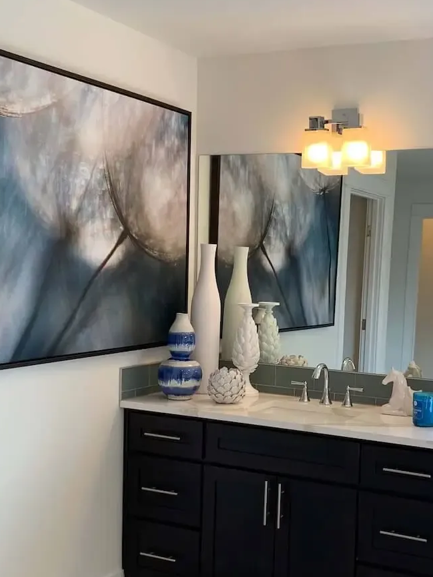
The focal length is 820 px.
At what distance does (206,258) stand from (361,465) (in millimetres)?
1204

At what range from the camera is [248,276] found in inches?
149

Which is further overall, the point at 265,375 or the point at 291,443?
the point at 265,375

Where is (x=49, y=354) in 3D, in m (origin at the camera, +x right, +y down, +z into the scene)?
(-0.60, 0.24, 3.03)

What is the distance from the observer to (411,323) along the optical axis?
334 centimetres

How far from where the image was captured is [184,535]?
132 inches

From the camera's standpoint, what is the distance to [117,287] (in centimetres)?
334

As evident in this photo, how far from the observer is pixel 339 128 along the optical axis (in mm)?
3478

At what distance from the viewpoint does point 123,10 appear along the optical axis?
321 centimetres

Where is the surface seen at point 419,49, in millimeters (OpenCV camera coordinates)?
(820, -960, 3342)

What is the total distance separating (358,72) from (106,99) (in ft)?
3.44

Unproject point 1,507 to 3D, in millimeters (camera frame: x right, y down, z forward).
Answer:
(-757, 775, 2923)

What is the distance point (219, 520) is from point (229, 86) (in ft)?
6.29

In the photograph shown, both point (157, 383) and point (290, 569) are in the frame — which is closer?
point (290, 569)

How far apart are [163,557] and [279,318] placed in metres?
1.16

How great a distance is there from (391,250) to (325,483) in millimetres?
1031

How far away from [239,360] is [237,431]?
1.55 feet

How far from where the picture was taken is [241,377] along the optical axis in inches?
134

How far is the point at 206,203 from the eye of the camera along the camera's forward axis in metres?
3.86

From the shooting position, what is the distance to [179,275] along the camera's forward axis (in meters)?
3.71

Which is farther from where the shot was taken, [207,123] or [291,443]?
[207,123]
